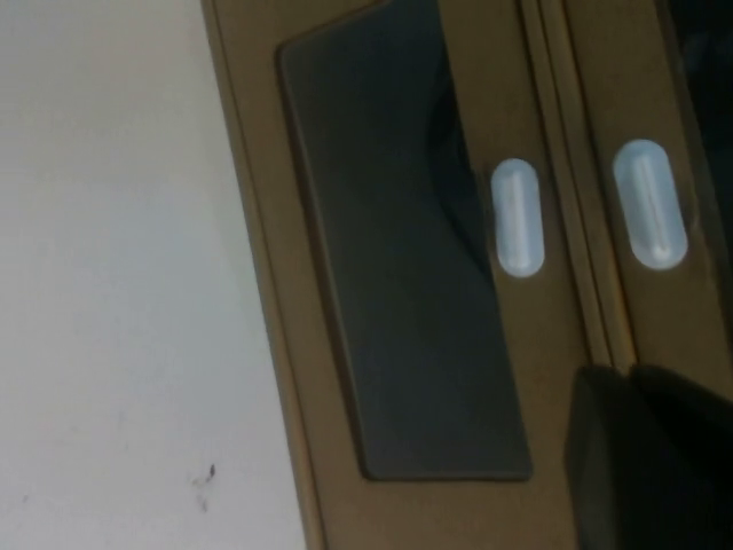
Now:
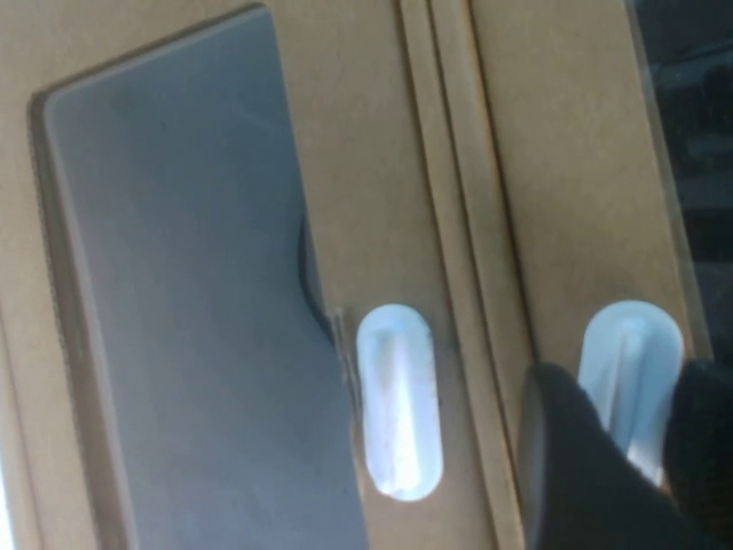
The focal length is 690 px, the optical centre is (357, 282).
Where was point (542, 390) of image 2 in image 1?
on the gripper
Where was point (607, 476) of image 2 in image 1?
on the gripper
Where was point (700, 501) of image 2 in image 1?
on the gripper
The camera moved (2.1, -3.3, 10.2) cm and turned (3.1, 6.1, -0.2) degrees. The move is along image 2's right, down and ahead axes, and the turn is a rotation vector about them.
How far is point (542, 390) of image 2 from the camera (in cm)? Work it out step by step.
In image 1: it moves with the camera, so can't triangulate
Depth by eye ≈ 10.4 cm
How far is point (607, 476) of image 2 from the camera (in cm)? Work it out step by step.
In image 1: it moves with the camera, so can't triangulate
Depth by eye ≈ 7.9 cm
